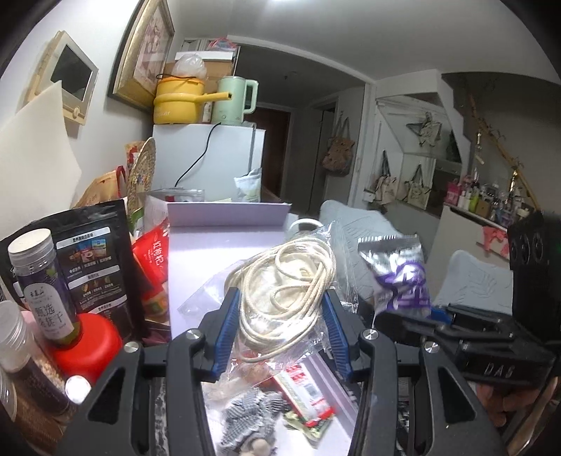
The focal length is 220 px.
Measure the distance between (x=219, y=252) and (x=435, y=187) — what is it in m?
2.757

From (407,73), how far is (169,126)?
5.901 ft

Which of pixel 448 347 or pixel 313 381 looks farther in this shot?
pixel 313 381

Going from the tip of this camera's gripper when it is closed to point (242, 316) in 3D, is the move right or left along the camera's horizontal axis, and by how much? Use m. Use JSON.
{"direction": "left", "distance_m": 0.018}

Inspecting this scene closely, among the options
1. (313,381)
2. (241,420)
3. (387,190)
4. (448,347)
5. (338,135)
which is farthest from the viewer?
(338,135)

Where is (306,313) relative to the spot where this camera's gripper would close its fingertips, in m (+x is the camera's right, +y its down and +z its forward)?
(0.014, 0.004, -0.026)

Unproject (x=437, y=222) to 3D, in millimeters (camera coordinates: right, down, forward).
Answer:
(1523, -140, 1669)

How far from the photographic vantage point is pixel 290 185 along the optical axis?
371.4cm

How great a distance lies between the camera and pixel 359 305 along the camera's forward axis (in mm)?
540

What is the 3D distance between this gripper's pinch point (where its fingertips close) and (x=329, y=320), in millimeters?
43

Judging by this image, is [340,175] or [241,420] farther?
[340,175]

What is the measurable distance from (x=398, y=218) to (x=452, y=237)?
2.963 feet

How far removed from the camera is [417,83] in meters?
1.087

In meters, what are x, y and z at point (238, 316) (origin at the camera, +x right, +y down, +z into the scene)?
(-0.020, 0.040, 0.103)

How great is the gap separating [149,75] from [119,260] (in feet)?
2.681

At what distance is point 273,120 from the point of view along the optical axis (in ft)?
11.251

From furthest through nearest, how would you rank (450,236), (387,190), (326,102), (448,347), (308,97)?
(308,97)
(326,102)
(387,190)
(450,236)
(448,347)

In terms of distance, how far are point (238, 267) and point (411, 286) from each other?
0.115 meters

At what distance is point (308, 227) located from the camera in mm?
566

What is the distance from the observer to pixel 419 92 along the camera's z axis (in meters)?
1.102

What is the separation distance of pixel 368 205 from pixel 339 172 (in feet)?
1.601

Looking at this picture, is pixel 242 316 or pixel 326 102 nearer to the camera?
pixel 242 316

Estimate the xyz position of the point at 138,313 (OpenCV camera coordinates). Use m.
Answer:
(-0.228, 0.124, 0.279)

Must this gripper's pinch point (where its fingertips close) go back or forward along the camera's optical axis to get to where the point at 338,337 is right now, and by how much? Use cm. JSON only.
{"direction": "back", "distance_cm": 5.2}

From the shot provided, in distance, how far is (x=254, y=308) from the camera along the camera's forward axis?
0.106 metres

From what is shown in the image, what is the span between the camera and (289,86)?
7.371ft

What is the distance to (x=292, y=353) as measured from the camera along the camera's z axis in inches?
4.06
